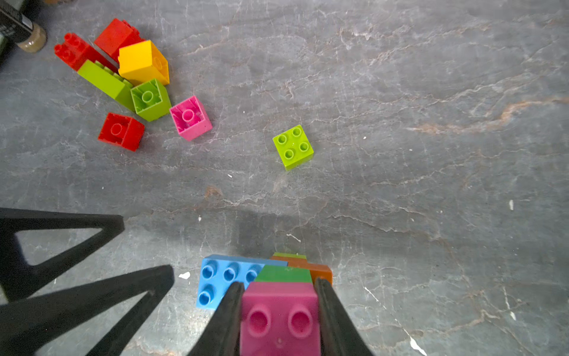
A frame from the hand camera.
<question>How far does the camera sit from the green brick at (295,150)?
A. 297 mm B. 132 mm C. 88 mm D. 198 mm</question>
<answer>D.</answer>
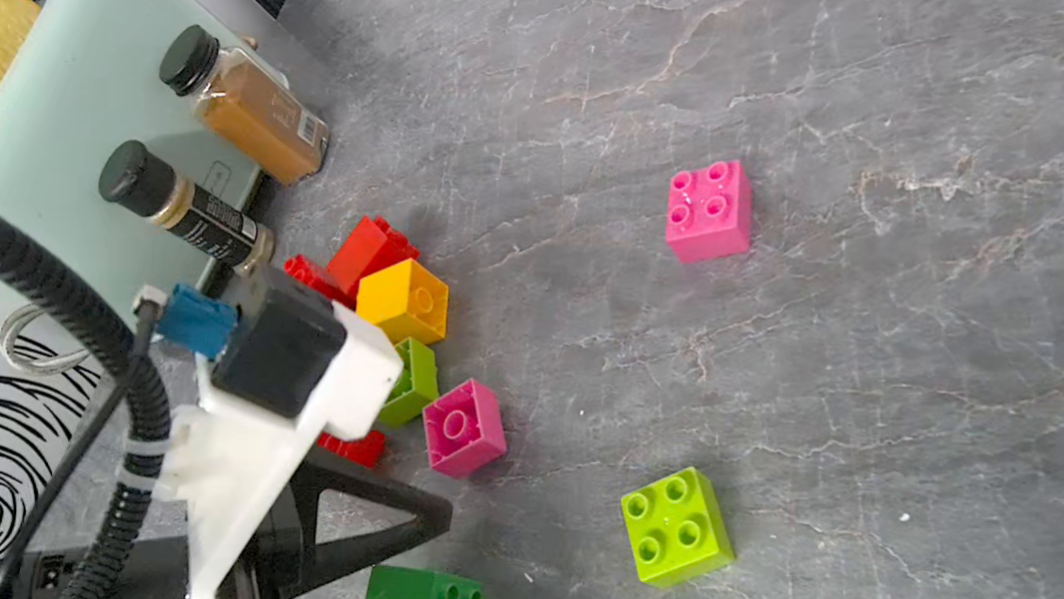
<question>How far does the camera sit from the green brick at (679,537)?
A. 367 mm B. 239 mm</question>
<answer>B.</answer>
